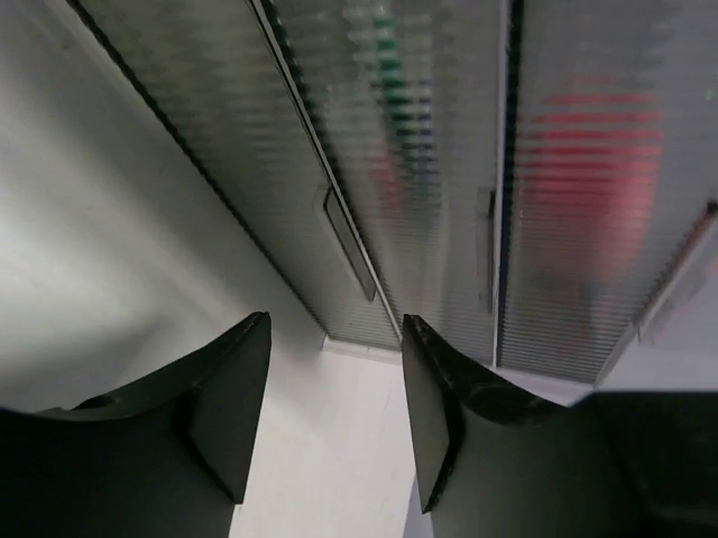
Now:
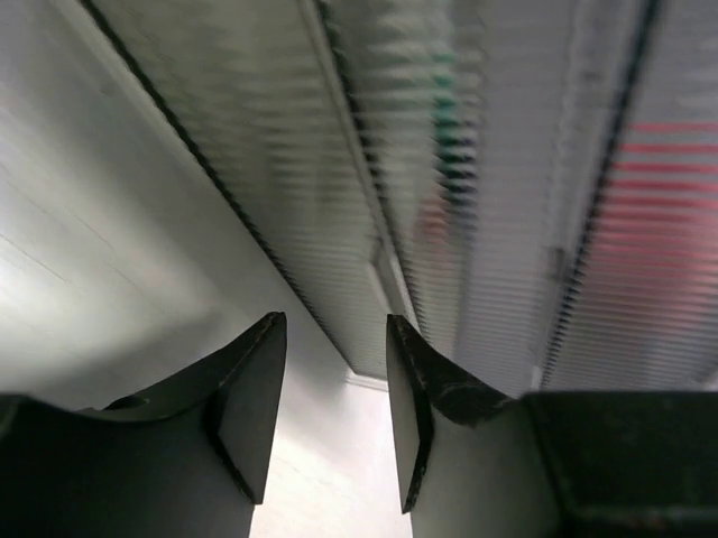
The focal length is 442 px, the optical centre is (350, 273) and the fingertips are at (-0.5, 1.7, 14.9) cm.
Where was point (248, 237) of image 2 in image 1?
[212, 194]
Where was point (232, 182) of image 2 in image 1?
[191, 137]
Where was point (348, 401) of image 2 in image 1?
[325, 368]
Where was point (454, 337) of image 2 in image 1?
[415, 296]
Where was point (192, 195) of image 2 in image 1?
[155, 154]
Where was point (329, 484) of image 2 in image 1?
[307, 444]
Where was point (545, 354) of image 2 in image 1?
[498, 302]
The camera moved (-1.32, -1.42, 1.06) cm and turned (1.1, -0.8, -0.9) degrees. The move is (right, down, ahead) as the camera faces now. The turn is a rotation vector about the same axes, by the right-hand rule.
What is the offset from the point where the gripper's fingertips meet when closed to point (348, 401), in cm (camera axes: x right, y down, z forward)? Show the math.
Same point in image 1: (325, 368)
Lens distortion: small
With the camera's turn undone = (325, 368) rotated by (-1.1, 0.8, 0.9) degrees = (330, 376)
Shift in y = 376 - 401 = -25 px
Pixels from centre = 376 - 273 = 103 px
Depth = (focal length · move down - pixels from centre · move ahead) / shift = (442 · (-1.42) - 103 · 1.06) / (-25) = (-627.64 - 109.18) / (-25) = -736.82 / (-25) = 29.5 cm
Right of the camera = (x - centre x) · depth / focal length = (348 - 350) · 29.5 / 442 = -0.1 cm
Down from the camera = (y - centre y) · depth / focal length = (401 - 273) · 29.5 / 442 = 8.5 cm
From the fingertips = (right, down, depth) - fingertips = (-0.1, 8.5, 29.5) - (-0.5, 1.7, 14.9) = (0.4, 6.8, 14.6) cm
Would the fingertips close on that exact spot? no
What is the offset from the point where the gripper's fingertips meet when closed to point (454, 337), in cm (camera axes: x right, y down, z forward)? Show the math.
Same point in image 1: (415, 296)
Lens distortion: small
With the camera's turn undone = (415, 296) rotated by (-1.1, 0.8, 0.9) degrees = (421, 306)
Shift in x = 421 - 454 = -33 px
Pixels from centre = 421 - 350 = 71 px
Depth = (focal length · move right - pixels from centre · move ahead) / shift = (442 · (-1.32) - 71 · 1.06) / (-33) = (-583.44 - 75.26) / (-33) = -658.7 / (-33) = 20.0 cm
Right of the camera = (x - centre x) · depth / focal length = (454 - 350) · 20.0 / 442 = 4.7 cm
Down from the camera = (y - centre y) · depth / focal length = (337 - 273) · 20.0 / 442 = 2.9 cm
From the fingertips = (right, down, depth) - fingertips = (4.7, 2.9, 20.0) - (-0.5, 1.7, 14.9) = (5.2, 1.2, 5.1) cm
Would the fingertips close on that exact spot? no
